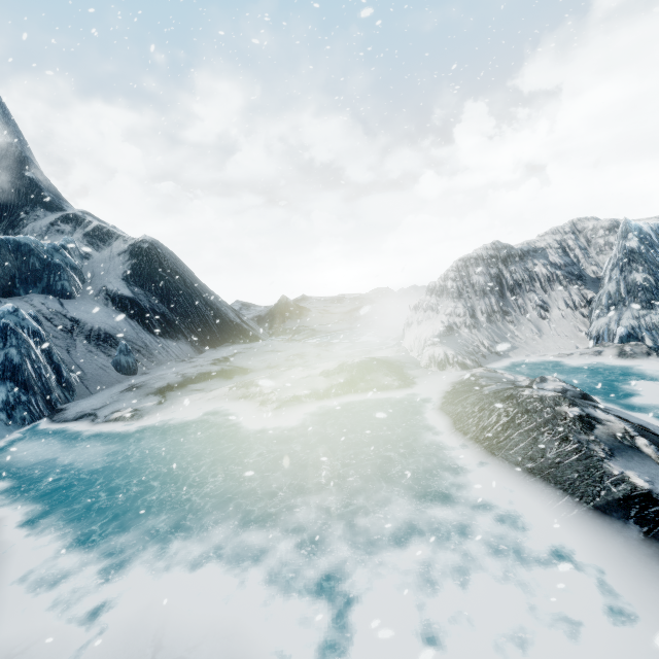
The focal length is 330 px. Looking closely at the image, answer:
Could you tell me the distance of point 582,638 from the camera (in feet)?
11.6

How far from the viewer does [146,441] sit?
1085 centimetres

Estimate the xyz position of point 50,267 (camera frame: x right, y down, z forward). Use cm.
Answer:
(-1923, -430, 2275)

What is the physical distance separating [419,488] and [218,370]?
13.0 metres

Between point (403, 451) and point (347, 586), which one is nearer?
point (347, 586)

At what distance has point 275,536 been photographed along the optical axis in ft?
18.7

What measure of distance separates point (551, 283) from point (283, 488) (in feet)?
53.7

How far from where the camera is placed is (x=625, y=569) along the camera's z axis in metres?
4.07

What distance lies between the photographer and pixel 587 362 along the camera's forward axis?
12.0 meters

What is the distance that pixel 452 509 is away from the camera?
577 cm

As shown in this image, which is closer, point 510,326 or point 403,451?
point 403,451

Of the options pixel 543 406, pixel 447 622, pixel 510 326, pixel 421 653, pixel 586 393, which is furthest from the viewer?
pixel 510 326

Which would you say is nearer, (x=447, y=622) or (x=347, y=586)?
(x=447, y=622)

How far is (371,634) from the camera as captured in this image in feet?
12.8

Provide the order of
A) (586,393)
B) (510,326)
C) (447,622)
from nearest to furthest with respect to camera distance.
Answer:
1. (447,622)
2. (586,393)
3. (510,326)

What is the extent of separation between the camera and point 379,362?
44.7 feet

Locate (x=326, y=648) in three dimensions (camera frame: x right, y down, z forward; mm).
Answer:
(-30, 3667, 3791)

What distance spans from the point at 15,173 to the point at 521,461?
4862 cm

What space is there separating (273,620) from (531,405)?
634 centimetres

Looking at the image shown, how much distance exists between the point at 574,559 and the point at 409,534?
220 cm

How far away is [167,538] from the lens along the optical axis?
19.8 ft

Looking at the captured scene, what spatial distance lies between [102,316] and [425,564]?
24.5 m

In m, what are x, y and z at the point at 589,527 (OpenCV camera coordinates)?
(3.72, 2.84, 4.71)
